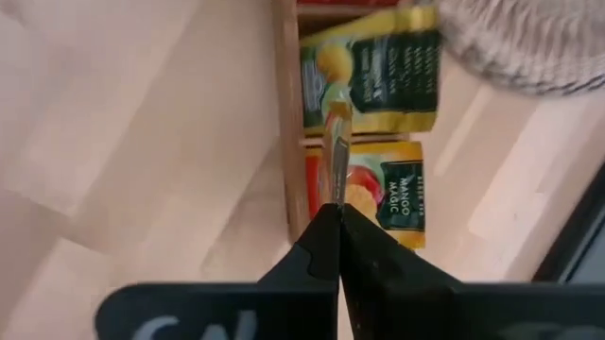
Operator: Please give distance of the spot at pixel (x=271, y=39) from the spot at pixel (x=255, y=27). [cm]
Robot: 1.4 cm
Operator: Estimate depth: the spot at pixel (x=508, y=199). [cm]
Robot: 28.2 cm
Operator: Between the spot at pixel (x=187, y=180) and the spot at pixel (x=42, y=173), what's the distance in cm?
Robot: 9.3 cm
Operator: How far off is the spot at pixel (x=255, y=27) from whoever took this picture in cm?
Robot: 21.9 cm
